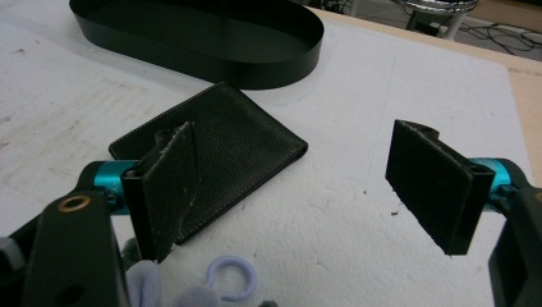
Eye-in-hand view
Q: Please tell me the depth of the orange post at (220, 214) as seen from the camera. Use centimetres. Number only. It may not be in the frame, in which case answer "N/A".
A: N/A
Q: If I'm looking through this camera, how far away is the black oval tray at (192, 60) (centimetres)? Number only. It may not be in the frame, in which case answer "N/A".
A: 26.4
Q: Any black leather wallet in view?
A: yes
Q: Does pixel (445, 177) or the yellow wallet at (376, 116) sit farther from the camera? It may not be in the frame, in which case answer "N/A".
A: N/A
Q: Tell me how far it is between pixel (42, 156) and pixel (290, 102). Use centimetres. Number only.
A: 20.1
